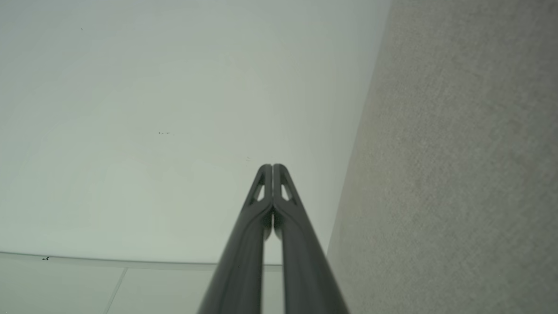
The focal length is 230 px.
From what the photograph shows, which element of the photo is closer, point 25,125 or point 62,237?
point 25,125

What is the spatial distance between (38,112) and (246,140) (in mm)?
478

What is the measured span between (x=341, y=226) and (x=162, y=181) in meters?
0.429

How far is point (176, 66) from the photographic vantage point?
0.440m

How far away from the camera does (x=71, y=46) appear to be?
0.424 m

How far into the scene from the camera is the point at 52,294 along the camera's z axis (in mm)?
593

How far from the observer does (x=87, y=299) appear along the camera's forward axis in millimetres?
605

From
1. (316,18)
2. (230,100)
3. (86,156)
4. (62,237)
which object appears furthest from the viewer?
(62,237)

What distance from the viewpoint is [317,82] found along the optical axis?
46.5 centimetres

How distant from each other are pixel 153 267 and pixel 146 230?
15.0cm

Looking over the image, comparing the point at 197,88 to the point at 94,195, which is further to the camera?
the point at 94,195

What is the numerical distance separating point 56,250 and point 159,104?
0.620 meters

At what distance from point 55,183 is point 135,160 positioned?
9.90 inches

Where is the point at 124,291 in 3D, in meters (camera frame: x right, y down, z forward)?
(-0.451, 0.396, 0.635)

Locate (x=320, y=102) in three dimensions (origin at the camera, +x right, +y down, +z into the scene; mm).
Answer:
(86, -114, 486)

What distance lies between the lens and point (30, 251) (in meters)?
0.664

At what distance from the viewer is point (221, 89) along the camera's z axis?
0.462 meters

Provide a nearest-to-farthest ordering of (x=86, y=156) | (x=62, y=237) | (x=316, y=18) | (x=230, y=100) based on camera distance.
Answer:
(x=316, y=18)
(x=230, y=100)
(x=86, y=156)
(x=62, y=237)

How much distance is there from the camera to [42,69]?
0.441 metres

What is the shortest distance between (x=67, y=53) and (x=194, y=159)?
12.98 inches

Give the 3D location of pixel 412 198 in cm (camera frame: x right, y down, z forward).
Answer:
(12.9, 4.0, 22.2)

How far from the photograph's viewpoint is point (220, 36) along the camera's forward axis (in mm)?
423

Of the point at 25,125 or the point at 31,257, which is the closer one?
the point at 25,125
